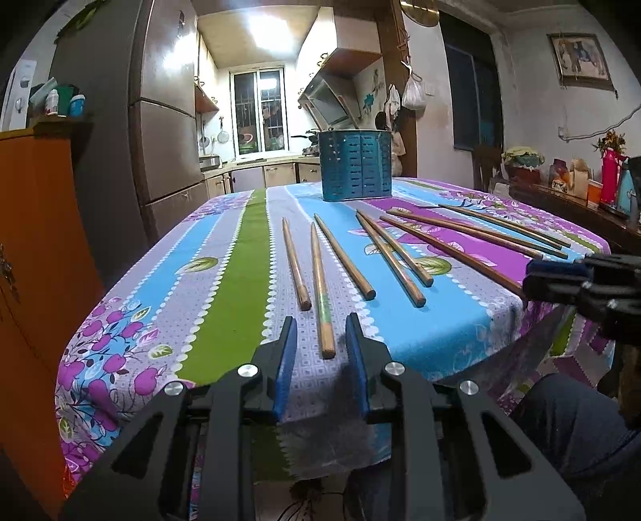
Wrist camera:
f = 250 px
<question>I'd like the distance from the camera to the spot at pixel [214, 146]. (Unit: m)</question>
<answer>The camera is 2.86 m from the spot at pixel [214, 146].</answer>
<question>What's the length of the vector from the spot at pixel [257, 289] to the spot at pixel [201, 127], in m?</question>
<answer>It comes to 3.51 m.</answer>
<question>From where this photo was taken, how far away is the spot at pixel [207, 168], in m?</question>
<answer>I'd estimate 2.62 m.</answer>
